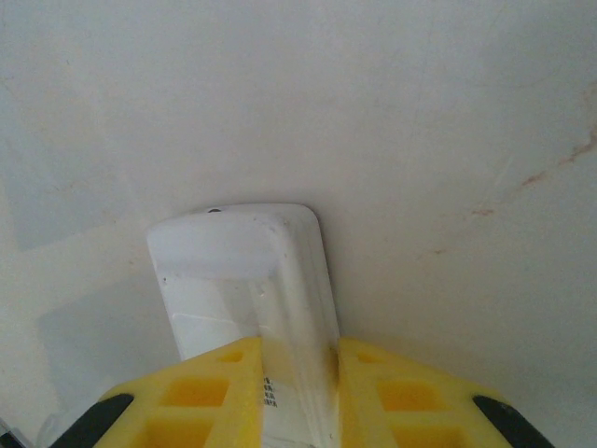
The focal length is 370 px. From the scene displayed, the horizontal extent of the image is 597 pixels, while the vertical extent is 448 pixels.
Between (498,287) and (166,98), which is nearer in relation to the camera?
(498,287)

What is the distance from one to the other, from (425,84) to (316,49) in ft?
0.078

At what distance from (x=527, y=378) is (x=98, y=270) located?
0.514 feet

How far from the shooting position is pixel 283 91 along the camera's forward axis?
3.24 inches

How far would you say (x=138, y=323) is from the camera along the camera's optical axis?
152mm

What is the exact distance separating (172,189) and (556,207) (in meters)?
0.098

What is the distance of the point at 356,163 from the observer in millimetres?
78

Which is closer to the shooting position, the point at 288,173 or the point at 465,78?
the point at 465,78

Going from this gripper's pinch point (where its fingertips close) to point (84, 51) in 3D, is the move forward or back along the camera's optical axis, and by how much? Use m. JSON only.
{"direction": "forward", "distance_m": 0.022}

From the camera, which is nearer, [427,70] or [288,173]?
[427,70]

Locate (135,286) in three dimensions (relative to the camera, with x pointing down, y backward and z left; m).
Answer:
(0.025, -0.144, 0.064)

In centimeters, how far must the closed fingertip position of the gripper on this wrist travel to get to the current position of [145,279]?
7.5

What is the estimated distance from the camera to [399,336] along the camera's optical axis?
8.6 centimetres

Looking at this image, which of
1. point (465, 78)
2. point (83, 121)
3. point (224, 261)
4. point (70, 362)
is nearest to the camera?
point (465, 78)

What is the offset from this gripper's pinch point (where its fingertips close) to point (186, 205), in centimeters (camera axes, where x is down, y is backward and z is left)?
(-3.9, -1.9, 3.5)

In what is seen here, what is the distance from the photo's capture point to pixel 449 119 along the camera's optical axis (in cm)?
6.6

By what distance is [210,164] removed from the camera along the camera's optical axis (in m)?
0.102

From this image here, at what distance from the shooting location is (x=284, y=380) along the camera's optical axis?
0.087 metres

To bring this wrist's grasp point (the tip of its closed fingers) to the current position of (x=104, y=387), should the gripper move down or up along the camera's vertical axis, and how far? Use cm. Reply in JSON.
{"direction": "down", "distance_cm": 5.5}

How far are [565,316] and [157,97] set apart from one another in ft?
0.363

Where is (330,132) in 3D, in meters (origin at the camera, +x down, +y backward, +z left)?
(-0.020, -0.079, -0.007)

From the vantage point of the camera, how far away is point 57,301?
194 mm

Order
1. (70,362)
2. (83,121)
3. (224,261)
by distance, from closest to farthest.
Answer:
(224,261) → (83,121) → (70,362)

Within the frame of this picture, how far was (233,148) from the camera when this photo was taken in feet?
0.313

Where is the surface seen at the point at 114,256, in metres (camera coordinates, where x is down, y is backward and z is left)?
(0.013, -0.146, 0.073)

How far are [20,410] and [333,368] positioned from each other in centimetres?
36.6
